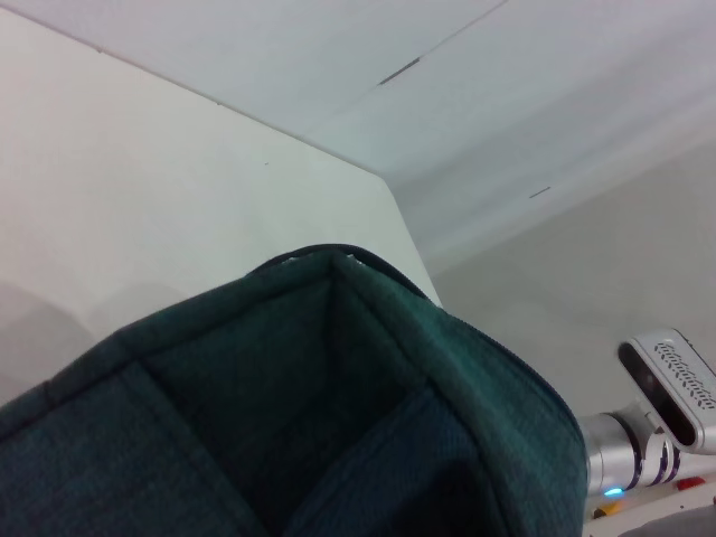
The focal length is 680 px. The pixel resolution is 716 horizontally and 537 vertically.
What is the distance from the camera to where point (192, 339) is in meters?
0.170

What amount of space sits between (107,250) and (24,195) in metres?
0.053

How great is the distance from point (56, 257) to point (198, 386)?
215mm

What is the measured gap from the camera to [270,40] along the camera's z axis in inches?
20.77

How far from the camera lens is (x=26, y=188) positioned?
35.2cm

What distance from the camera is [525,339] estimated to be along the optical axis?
1.511 meters

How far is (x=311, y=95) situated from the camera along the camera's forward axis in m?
0.630

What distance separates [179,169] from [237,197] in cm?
6.7

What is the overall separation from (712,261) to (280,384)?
140.2 cm

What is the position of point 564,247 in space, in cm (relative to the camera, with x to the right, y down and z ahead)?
(45.8, -5.2, 146.7)

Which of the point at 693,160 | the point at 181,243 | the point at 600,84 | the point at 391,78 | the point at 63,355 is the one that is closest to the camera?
the point at 63,355

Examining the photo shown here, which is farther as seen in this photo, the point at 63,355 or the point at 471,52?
the point at 471,52

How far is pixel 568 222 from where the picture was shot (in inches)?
57.42

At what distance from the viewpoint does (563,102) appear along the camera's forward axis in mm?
867

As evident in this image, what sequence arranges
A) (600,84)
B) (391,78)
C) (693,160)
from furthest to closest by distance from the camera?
(693,160) > (600,84) > (391,78)

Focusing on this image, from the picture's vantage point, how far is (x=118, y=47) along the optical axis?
0.476 m

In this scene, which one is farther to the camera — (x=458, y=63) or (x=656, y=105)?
(x=656, y=105)

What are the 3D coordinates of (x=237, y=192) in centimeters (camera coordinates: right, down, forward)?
(-9.1, -6.4, 55.1)

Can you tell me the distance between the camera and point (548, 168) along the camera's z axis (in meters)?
1.117

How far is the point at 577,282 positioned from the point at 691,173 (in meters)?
0.306

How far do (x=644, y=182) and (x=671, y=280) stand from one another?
0.675ft

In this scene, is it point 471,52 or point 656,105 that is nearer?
point 471,52

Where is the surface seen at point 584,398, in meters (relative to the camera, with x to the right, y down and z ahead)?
(0.503, 0.274, 1.475)
